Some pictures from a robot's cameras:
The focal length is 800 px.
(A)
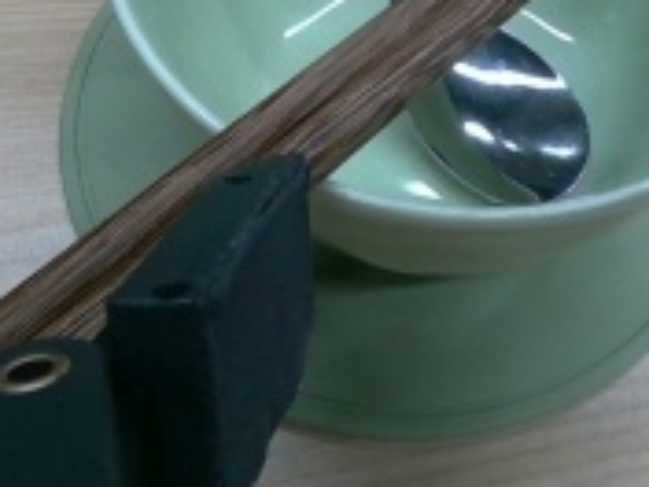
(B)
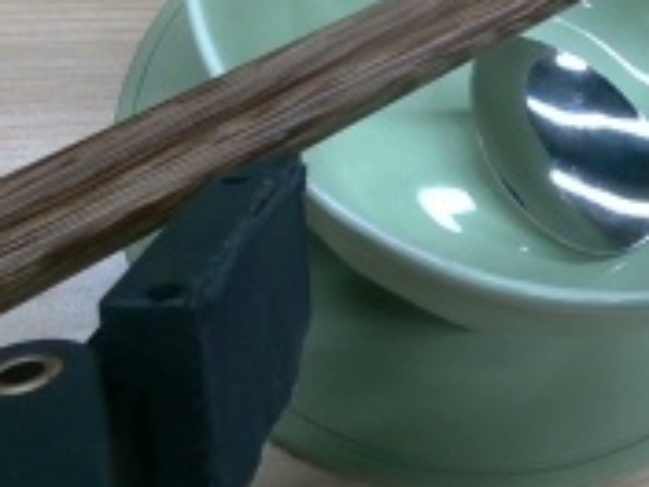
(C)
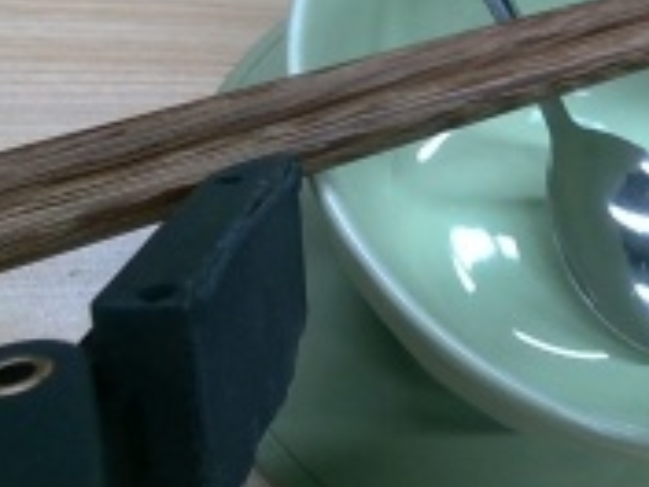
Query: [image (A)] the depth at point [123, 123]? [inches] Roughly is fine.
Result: Approximately 8 inches.
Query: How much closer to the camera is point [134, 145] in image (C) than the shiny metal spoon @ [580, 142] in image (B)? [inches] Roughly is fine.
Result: 2 inches.
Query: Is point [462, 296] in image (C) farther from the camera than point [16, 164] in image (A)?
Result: No.
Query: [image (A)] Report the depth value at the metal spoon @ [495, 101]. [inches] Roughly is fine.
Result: Approximately 6 inches.
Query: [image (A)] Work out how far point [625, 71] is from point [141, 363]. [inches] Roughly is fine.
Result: Approximately 6 inches.
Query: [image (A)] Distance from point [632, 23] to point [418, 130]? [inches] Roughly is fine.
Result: Approximately 2 inches.
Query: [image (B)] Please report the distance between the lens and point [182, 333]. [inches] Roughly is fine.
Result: Approximately 3 inches.
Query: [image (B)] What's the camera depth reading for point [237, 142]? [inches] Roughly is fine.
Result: Approximately 4 inches.
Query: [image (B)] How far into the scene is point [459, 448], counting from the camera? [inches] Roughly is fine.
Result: Approximately 6 inches.
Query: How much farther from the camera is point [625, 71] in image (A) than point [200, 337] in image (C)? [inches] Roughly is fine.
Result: 4 inches.
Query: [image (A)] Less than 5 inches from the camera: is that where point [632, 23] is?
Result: No.
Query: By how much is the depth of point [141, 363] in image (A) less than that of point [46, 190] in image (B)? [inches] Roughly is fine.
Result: 1 inch.
